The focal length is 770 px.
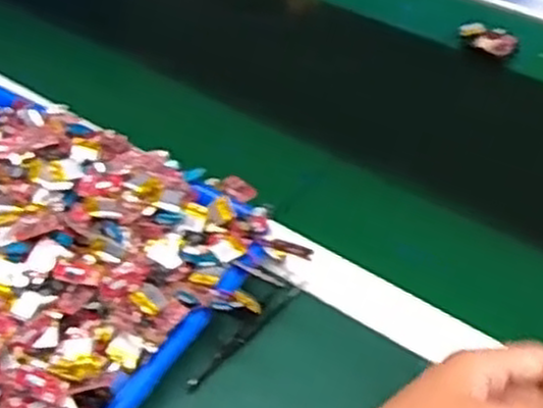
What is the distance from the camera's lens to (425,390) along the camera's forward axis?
406 millimetres

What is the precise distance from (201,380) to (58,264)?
118 mm

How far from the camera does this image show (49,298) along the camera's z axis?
0.457m

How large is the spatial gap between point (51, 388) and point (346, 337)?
21.4 centimetres

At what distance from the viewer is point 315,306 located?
0.546 m

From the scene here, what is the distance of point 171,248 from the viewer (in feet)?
1.733

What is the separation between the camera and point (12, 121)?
1.901 ft

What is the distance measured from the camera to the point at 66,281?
458mm

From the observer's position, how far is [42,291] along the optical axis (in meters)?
0.462

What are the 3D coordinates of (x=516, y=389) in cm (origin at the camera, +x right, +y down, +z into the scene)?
(12.7, 9.7, 42.1)

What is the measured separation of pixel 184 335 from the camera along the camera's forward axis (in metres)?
0.481

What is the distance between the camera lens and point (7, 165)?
526 mm

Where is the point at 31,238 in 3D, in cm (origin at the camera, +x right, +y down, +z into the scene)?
(-15.4, 2.2, 48.0)

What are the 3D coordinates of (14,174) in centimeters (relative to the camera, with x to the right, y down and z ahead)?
(-17.8, -2.0, 51.9)
